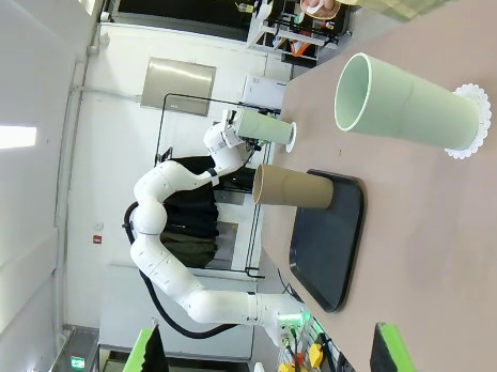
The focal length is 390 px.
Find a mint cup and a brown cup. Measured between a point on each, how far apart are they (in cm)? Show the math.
Mint cup: pixel (381, 98), depth ≈ 35.7 cm
Brown cup: pixel (279, 186), depth ≈ 76.9 cm
Gap in the image plane ≈ 9.1 cm
Depth gap = 76.9 - 35.7 = 41.2 cm
Distance = √(gap in the image plane² + depth gap²) = √(9.1² + 41.2²) = 42.2 cm
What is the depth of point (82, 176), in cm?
431.0
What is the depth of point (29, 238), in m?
3.32
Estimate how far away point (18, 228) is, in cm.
303.7
